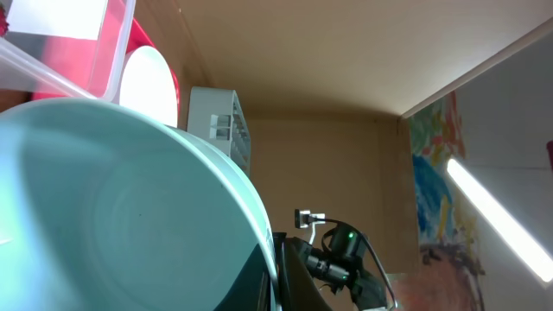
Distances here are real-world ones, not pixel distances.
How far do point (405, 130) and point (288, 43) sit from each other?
690 millimetres

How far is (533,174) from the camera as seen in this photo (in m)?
1.816

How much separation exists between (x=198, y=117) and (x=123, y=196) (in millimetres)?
522

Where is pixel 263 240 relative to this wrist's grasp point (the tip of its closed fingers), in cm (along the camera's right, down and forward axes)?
(-0.3, -1.0, -1.7)

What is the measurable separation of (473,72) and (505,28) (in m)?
0.187

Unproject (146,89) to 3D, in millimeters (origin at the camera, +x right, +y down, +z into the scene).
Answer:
(-198, -102, 424)

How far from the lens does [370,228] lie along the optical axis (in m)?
1.084

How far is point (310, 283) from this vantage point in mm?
65

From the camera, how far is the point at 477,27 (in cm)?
60.5

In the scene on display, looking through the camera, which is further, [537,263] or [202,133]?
[537,263]

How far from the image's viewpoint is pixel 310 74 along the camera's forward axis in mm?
825

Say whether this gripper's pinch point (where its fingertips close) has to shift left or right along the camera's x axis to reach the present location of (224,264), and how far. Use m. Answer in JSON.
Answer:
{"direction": "left", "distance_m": 0.023}

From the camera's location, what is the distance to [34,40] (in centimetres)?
18.1

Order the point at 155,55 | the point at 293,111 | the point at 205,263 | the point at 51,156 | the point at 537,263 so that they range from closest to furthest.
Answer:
the point at 51,156
the point at 205,263
the point at 155,55
the point at 293,111
the point at 537,263

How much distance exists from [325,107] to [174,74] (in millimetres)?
666

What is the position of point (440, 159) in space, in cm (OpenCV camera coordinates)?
(125.2, 2.3, 213.8)

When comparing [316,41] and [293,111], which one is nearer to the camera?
[316,41]

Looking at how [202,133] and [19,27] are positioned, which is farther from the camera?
[202,133]

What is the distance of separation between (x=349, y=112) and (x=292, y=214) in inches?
18.12

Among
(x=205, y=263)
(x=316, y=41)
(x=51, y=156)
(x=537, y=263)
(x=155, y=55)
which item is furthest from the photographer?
(x=537, y=263)

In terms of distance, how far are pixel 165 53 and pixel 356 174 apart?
854 mm

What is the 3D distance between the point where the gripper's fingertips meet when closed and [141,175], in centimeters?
7.2

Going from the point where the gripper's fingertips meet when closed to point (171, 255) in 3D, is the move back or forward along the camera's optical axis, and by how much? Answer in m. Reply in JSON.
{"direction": "forward", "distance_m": 0.039}

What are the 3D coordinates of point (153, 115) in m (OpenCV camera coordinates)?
(-0.199, -0.066, 0.450)

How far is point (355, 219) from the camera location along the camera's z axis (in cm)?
109.3

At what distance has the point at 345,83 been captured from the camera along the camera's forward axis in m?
0.867

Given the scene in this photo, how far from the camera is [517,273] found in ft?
6.258
